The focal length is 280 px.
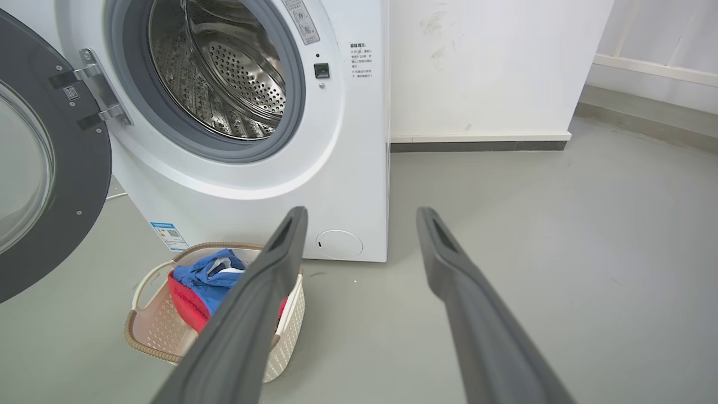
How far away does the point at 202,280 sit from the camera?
51.8 centimetres

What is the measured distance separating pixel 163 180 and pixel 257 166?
8.85 inches

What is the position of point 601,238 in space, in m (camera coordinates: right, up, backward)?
(0.661, -0.106, -0.723)

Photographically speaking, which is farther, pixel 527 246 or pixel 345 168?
pixel 527 246

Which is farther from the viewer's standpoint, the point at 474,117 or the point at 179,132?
the point at 474,117

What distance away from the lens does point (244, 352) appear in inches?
2.40

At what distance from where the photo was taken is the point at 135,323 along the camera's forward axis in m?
0.487

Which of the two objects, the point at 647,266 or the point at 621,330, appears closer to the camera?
the point at 621,330

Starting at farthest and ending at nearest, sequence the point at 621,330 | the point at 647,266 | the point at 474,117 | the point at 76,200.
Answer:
1. the point at 474,117
2. the point at 647,266
3. the point at 621,330
4. the point at 76,200

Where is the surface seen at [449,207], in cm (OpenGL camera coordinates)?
(29.3, -2.5, -87.5)

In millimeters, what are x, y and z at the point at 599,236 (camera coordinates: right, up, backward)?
(661, -101, -730)

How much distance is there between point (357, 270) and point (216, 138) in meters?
0.450

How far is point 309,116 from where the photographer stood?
47.8cm

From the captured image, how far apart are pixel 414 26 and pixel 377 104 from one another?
2.002 feet

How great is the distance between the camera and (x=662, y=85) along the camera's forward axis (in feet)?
3.705

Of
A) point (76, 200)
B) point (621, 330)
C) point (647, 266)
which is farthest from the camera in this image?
point (647, 266)

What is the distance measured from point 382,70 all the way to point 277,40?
16.1cm

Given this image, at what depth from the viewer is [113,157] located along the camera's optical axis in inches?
22.48

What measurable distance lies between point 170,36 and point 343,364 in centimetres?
74.7

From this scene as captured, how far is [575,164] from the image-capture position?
99.1cm

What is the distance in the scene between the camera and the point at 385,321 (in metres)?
0.604

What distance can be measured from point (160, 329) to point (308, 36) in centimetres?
61.0

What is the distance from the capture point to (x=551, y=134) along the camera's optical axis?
102.6 centimetres
